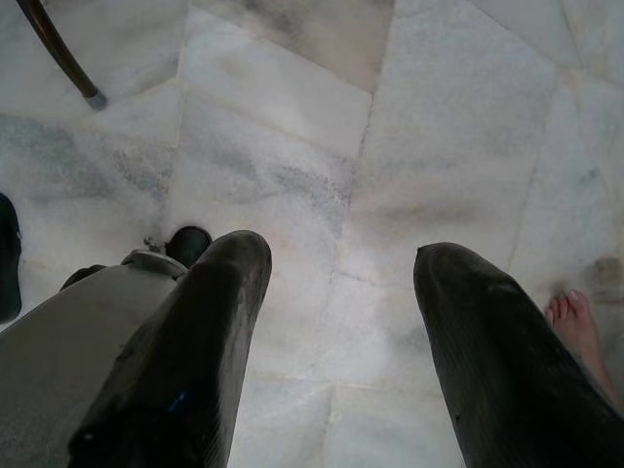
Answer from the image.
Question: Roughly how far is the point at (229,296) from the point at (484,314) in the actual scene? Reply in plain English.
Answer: roughly 1.7 inches

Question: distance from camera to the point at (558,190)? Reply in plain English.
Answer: Maybe 28.3 inches.

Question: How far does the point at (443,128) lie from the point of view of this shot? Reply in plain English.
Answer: 26.4 inches, roughly.

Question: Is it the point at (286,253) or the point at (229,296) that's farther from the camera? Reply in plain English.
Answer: That's the point at (286,253).

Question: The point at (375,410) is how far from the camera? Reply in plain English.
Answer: 27.5 inches, roughly.

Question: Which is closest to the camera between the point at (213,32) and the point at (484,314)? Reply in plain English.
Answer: The point at (484,314), it seems.

